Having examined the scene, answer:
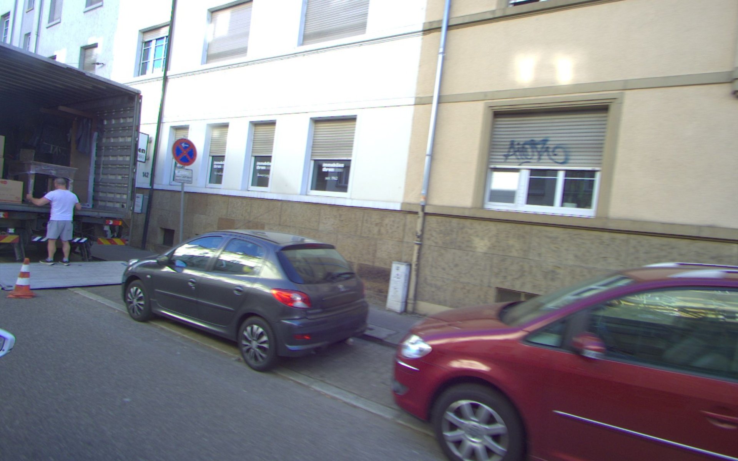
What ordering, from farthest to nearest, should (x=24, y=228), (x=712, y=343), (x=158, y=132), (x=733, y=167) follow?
(x=158, y=132) → (x=24, y=228) → (x=733, y=167) → (x=712, y=343)

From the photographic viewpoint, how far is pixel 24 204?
872 cm

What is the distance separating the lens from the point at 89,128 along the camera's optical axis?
9310 mm

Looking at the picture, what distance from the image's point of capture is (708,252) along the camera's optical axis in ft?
16.9

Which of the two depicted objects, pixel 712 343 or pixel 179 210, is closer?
pixel 712 343

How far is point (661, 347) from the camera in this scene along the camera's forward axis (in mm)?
3480

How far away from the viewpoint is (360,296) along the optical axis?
4.81m

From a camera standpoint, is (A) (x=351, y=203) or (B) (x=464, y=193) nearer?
(B) (x=464, y=193)

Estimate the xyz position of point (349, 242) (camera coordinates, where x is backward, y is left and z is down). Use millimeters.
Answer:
(-8135, 459, 44)

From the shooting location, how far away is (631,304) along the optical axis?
2425mm

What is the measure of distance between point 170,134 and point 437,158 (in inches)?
356

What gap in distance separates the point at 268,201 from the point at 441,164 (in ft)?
14.7

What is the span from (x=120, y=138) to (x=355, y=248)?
6.37 m

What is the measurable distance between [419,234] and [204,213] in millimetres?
6640

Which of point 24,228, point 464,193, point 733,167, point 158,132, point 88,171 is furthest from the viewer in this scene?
point 158,132

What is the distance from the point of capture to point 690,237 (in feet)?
17.2

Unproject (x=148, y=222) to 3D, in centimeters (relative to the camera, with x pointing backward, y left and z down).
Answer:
(-1202, 706, -56)

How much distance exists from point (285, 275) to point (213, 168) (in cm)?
825

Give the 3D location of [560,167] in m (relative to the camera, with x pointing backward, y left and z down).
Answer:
(-6.34, -3.18, -1.18)

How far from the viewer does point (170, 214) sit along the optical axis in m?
11.5

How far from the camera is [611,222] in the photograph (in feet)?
18.7

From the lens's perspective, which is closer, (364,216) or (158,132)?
(364,216)

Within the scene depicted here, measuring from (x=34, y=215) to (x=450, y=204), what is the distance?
27.0 feet
